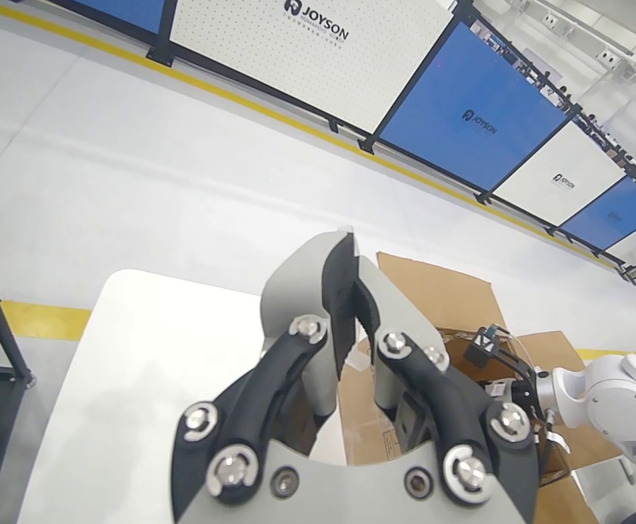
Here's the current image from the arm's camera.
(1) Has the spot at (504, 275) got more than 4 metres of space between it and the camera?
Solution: No.
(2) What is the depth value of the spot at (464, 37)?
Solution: Approx. 1.91 metres.
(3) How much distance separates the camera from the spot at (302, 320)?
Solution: Approx. 0.09 metres.
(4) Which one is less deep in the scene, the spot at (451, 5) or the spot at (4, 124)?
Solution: The spot at (4, 124).
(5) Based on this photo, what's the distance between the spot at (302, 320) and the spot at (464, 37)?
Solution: Approx. 2.51 metres.
